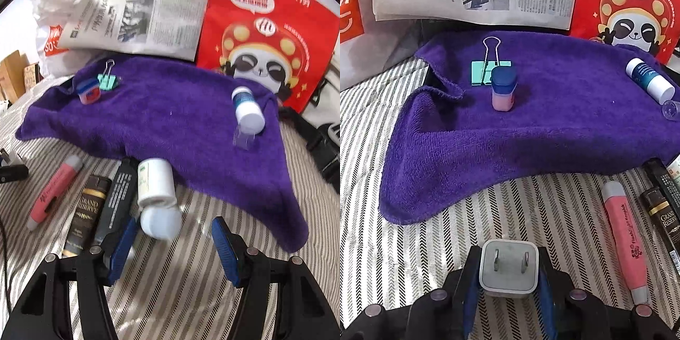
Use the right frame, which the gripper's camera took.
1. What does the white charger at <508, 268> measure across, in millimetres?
27 millimetres
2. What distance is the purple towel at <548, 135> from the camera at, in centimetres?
13.1 centimetres
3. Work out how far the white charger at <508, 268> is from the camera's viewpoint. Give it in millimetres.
98 millimetres
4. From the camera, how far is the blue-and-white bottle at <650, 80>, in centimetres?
22.2 centimetres
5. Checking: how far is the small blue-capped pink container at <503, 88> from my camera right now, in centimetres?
15.9 centimetres
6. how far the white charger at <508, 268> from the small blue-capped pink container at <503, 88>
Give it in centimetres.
13.3 centimetres
